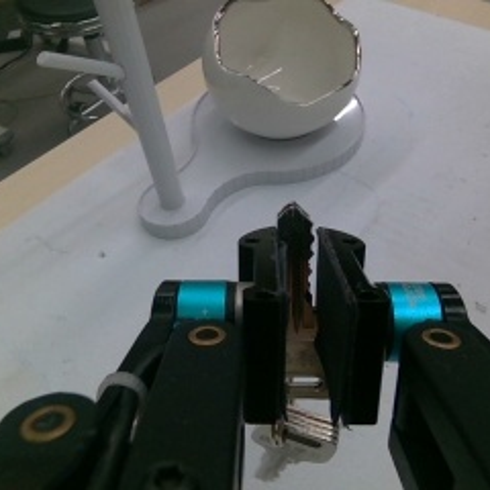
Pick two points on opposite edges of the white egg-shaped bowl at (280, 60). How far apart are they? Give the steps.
Real span: about 12.7 cm
Opposite edges: (205, 69), (358, 69)
Apparent span = 358 - 205 = 153 px
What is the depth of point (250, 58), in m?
0.41
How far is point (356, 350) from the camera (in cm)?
7.9
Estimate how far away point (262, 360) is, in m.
0.08
